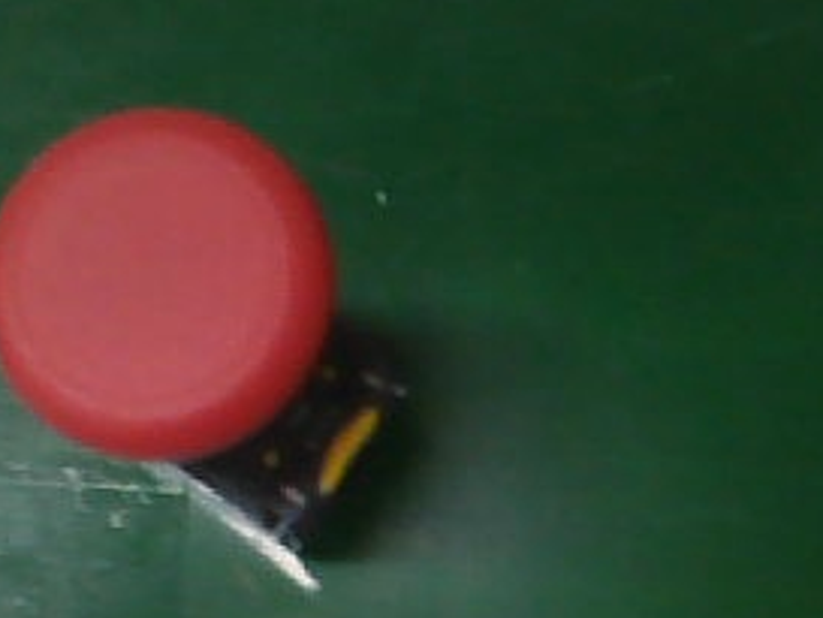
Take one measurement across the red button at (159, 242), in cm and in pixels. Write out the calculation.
True span ≈ 3.9 cm
Endpoints: (159, 110), (159, 456)
Apparent span = 456 - 110 = 346 px
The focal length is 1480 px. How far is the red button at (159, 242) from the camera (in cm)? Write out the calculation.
Depth = focal length · true span / apparent span = 1480 · 3.9 / 346 = 16.7 cm
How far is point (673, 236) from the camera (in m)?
0.231
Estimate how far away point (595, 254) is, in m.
0.232
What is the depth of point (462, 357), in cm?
23.0
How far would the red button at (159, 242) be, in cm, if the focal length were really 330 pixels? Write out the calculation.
Depth = focal length · true span / apparent span = 330 · 3.9 / 346 = 3.7 cm
